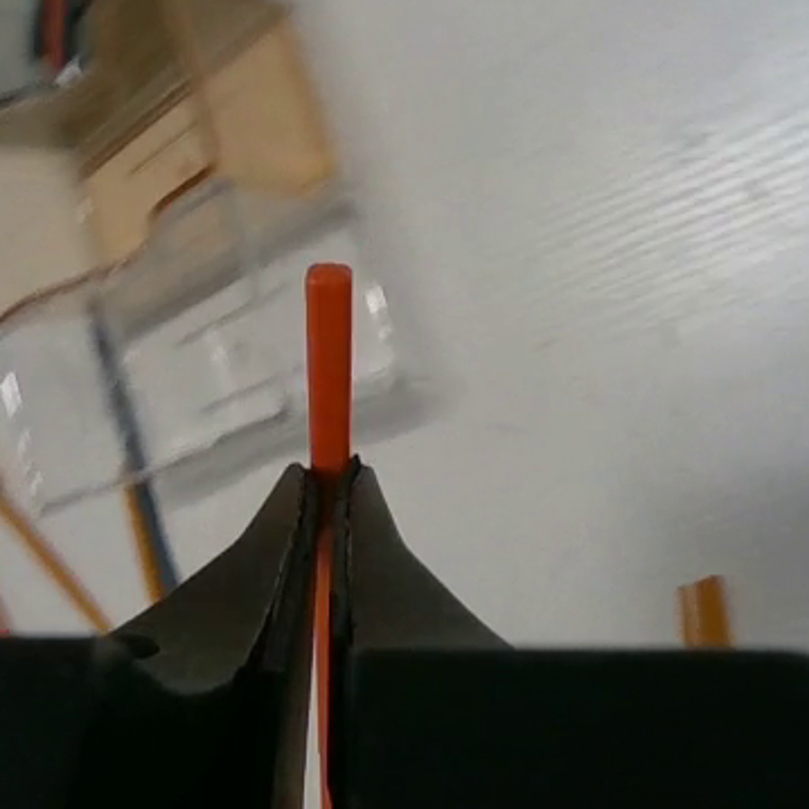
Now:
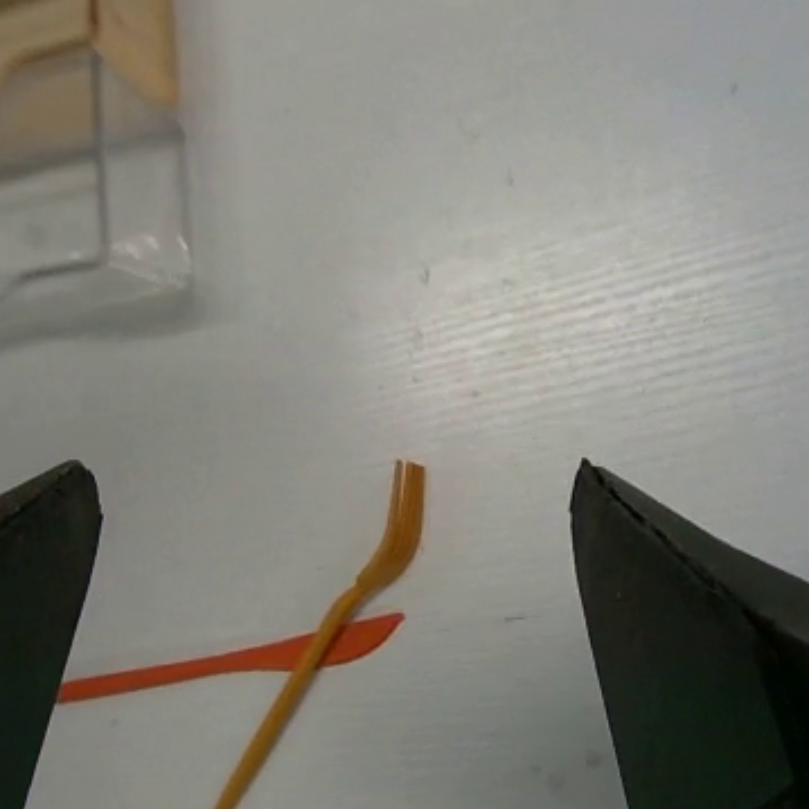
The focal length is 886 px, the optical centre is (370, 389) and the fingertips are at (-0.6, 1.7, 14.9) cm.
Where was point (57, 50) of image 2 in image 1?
[184, 186]
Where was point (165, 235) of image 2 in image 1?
[366, 326]
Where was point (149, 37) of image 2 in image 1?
[281, 116]
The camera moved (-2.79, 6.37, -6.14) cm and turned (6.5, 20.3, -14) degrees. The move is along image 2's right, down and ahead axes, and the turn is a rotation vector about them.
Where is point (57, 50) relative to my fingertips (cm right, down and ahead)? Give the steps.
Match in image 1: (184, 186)
Lens distortion: small
Without the rotation = (184, 186) rotated by (-6.5, -20.3, 14) degrees = (-121, 184)
Parallax in x = -121 − 57 = -178 px
Pixels from centre = -121 − 370 = -491 px
Depth = (focal length × move right − pixels from centre × move ahead) ÷ parallax = (886 × (-2.79) − (-491) × (-6.14)) ÷ (-178) = (-2471.94 − 3014.74) ÷ (-178) = -5486.68 ÷ (-178) = 30.8 cm
Right of the camera ≈ -11.0 cm
Down from the camera ≈ -11.9 cm
From the fingertips = (right, down, depth) − fingertips = (-11.0, -11.9, 30.8) − (-0.6, 1.7, 14.9) = (-10.4, -13.6, 15.9) cm
Between the fingers? no
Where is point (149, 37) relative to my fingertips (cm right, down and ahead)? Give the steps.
Match in image 1: (281, 116)
Lens distortion: small
Without the rotation = (281, 116) rotated by (-6.5, -20.3, 14) degrees = (13, 149)
Parallax in x = 13 − 149 = -136 px
Pixels from centre = 13 − 370 = -357 px
Depth = (focal length × move right − pixels from centre × move ahead) ÷ parallax = (886 × (-2.79) − (-357) × (-6.14)) ÷ (-136) = (-2471.94 − 2191.98) ÷ (-136) = -4663.92 ÷ (-136) = 34.3 cm
Right of the camera ≈ -8.6 cm
Down from the camera ≈ -13.8 cm
From the fingertips = (right, down, depth) − fingertips = (-8.6, -13.8, 34.3) − (-0.6, 1.7, 14.9) = (-8.0, -15.5, 19.4) cm
Between the fingers? no
